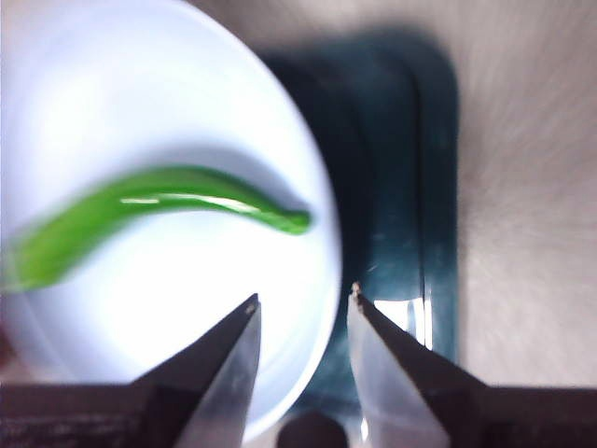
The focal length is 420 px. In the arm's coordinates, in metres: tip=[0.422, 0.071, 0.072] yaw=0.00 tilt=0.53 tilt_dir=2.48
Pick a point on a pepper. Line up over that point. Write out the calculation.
Pepper: pixel (57, 245)
Where the gripper would land: (362, 289)
Offset right in the image ≈ -0.142 m
Offset up in the image ≈ 0.013 m
Image right, in the arm's axes = (cos(yaw), sin(yaw)) = (cos(0.00), sin(0.00)) = (1.000, 0.000)
Image up, in the arm's axes = (-sin(yaw), cos(yaw)) = (0.000, 1.000)
Move = offset right × image right + offset up × image up = -0.142 × (1.000, 0.000) + 0.013 × (0.000, 1.000) = (-0.142, 0.013) m
New position = tip + move = (0.422, 0.071) + (-0.142, 0.013) = (0.280, 0.084) m
Length of the move = √((-0.142)² + 0.013²) = 0.143 m
Lined up before the move (within 0.02 m)? 0.143 ≥ 0.02, so no
